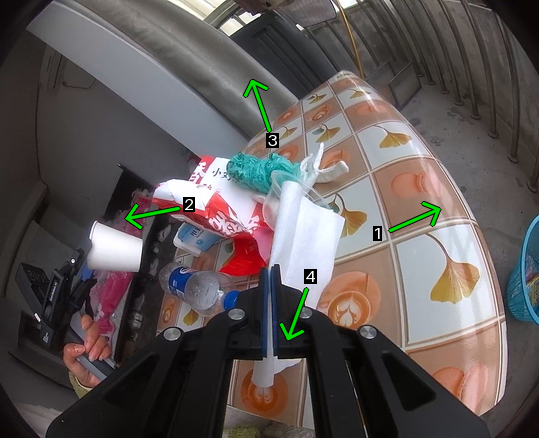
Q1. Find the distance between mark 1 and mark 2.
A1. 2748 mm

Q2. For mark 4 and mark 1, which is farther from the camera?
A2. mark 1

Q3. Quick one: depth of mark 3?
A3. 763 mm

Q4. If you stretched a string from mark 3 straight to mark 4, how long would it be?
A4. 966 mm

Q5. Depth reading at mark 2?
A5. 2137 mm

